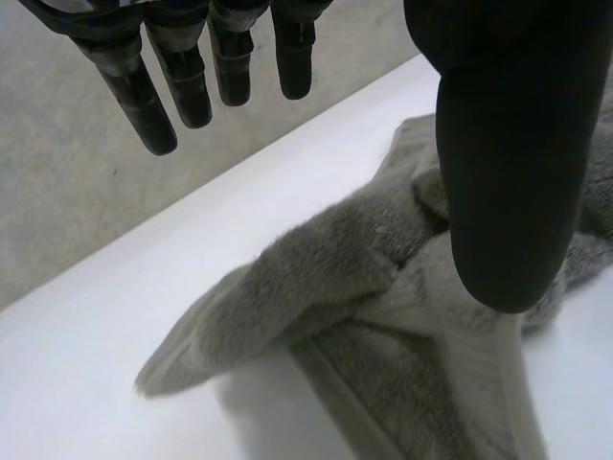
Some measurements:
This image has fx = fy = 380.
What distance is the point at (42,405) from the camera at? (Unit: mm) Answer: 336 millimeters, roughly.
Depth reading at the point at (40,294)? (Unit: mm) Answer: Its depth is about 601 millimeters.
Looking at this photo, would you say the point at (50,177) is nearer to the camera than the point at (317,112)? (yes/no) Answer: Yes
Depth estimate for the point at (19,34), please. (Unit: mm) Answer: The depth is 544 millimeters.
